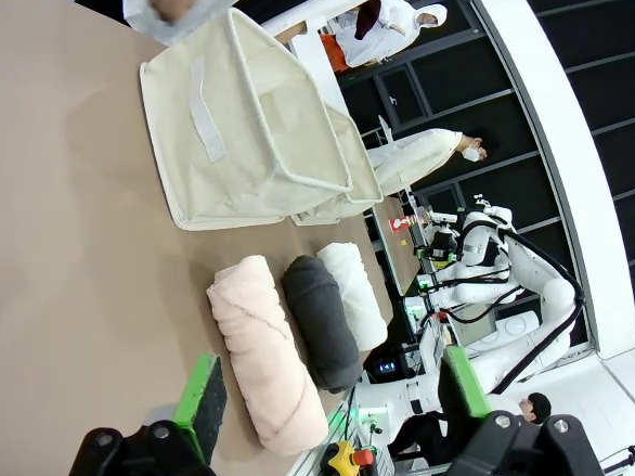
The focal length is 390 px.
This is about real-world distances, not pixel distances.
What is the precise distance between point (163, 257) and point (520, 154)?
4597 millimetres

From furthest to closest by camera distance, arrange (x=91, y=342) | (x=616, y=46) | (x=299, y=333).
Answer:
(x=616, y=46) > (x=299, y=333) > (x=91, y=342)

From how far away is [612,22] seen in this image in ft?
10.697

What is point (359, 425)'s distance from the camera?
0.990 m

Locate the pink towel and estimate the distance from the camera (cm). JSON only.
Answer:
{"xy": [264, 349], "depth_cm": 37.7}

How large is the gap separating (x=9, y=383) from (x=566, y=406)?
14.119 feet

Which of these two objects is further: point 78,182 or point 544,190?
point 544,190

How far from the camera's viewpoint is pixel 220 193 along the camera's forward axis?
388 millimetres

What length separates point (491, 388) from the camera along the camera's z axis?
883 millimetres

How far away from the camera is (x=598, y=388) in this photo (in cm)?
309.7

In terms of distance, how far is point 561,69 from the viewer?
11.835 feet

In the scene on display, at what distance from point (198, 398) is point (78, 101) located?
0.327m

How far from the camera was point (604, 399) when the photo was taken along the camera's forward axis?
2.873 metres

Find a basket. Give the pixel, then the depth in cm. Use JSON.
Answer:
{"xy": [242, 127], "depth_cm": 36.9}

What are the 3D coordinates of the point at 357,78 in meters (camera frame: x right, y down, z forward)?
(0.497, -2.037, 4.731)

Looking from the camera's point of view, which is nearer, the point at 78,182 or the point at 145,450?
the point at 145,450

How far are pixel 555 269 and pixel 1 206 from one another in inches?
44.88

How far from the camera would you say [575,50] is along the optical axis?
138.23 inches

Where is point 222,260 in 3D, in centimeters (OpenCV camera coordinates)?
(-11.4, 2.7, 46.2)
